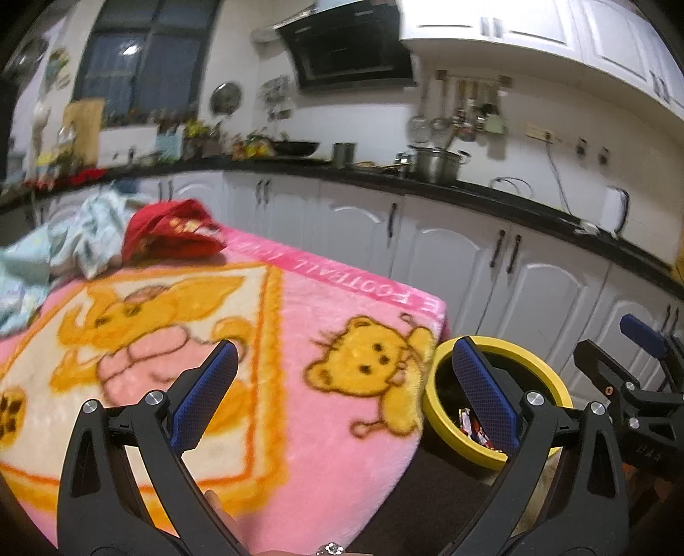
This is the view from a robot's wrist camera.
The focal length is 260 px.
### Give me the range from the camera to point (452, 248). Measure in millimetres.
The camera is 848 millimetres from point (452, 248).

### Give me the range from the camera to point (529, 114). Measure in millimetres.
The camera is 905 millimetres from point (529, 114).

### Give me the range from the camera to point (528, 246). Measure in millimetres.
The camera is 683 millimetres from point (528, 246).

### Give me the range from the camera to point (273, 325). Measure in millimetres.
The camera is 333 millimetres from point (273, 325).

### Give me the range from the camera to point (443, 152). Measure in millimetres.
The camera is 1037 millimetres from point (443, 152).

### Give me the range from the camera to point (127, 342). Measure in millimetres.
The camera is 235 millimetres from point (127, 342).

